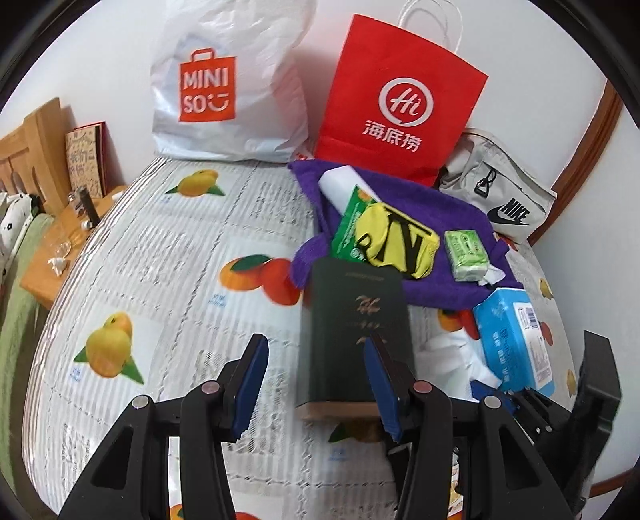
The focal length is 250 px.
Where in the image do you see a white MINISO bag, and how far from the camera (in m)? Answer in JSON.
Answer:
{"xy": [228, 84], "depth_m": 0.212}

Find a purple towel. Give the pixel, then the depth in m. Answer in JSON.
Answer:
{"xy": [440, 216], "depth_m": 0.388}

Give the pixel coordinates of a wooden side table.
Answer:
[45,279]

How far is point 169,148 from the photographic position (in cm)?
30.3

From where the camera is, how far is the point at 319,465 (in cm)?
15.4

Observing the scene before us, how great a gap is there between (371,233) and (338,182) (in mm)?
89

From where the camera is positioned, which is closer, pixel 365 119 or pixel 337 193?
pixel 337 193

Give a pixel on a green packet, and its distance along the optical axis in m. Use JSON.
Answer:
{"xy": [352, 220], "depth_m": 0.270}

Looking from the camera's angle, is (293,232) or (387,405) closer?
(387,405)

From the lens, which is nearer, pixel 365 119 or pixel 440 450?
pixel 440 450

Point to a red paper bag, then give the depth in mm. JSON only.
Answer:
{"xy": [400, 104], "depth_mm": 290}

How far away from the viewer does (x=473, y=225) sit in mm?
383

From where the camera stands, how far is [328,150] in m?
0.379

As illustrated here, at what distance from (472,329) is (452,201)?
0.241 m

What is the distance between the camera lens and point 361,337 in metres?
0.160

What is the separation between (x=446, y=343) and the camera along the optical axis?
0.247 metres

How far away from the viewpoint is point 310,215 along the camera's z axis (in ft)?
1.008

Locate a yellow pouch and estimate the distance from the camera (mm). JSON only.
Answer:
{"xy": [394, 240], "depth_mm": 266}

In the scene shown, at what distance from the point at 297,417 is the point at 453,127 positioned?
17.73 inches

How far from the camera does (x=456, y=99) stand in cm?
26.1

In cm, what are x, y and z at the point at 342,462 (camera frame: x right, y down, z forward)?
(2.2, 15.0, 15.8)

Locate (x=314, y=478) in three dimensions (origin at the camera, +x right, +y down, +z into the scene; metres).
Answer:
(-0.001, 0.158, 0.146)

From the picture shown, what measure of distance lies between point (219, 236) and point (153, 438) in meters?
0.233
